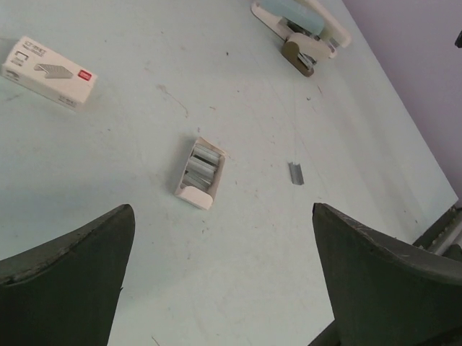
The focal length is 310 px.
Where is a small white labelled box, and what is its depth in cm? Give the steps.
Position in the image: (36, 68)
Endpoints: (39, 93), (58, 54)
Apparent span = sqrt((58 - 39)^2 + (93 - 54)^2) = 43 px
True span: about 3.2 cm
Depth = focal length * true span / apparent span = 310 * 3.2 / 43 = 23.1 cm
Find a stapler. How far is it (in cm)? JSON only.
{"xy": [299, 21], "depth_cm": 45.2}
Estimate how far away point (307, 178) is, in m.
0.37
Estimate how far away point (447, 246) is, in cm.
51.6
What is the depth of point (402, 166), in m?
0.55
